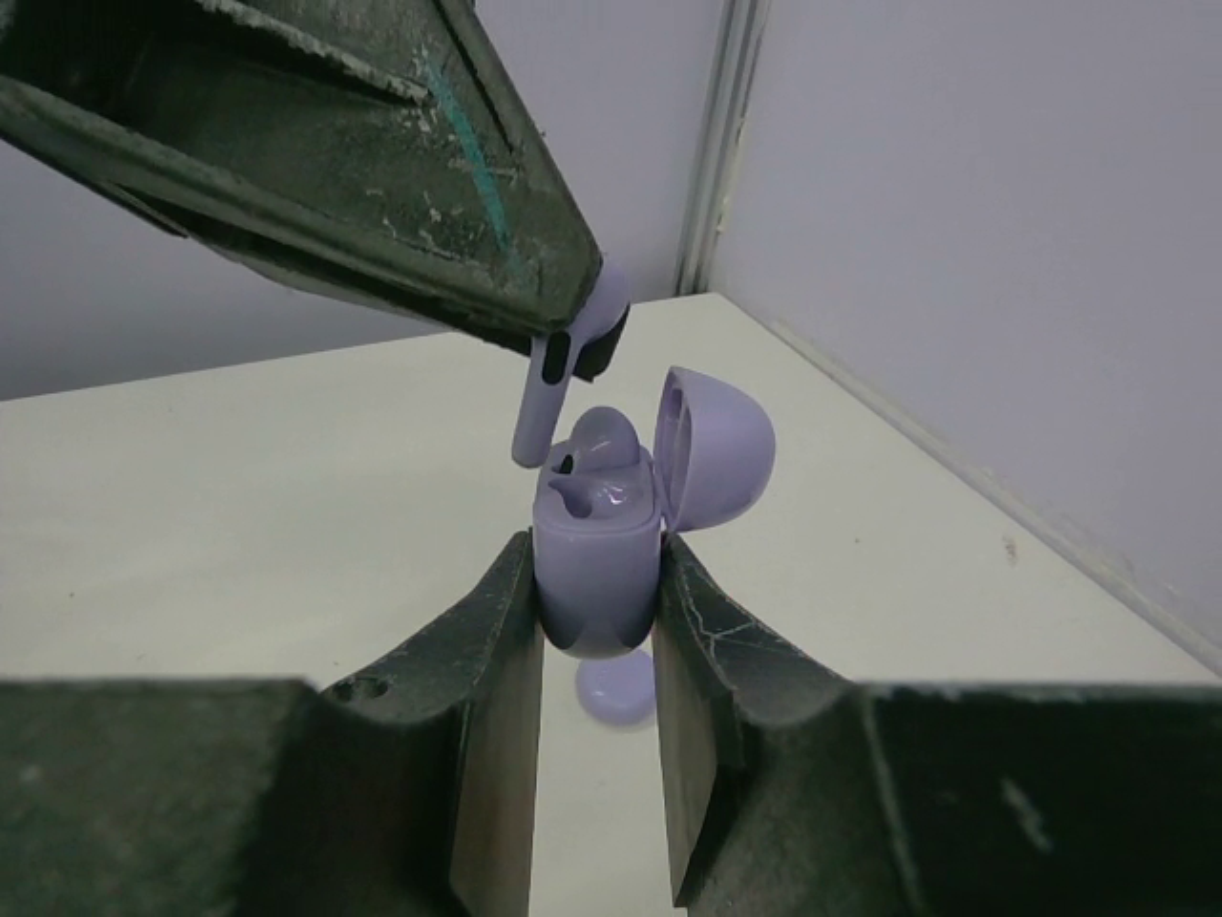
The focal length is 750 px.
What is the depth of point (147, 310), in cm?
64.2
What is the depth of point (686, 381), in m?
0.124
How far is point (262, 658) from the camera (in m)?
0.426
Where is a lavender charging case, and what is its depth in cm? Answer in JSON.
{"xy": [608, 495], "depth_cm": 12.0}
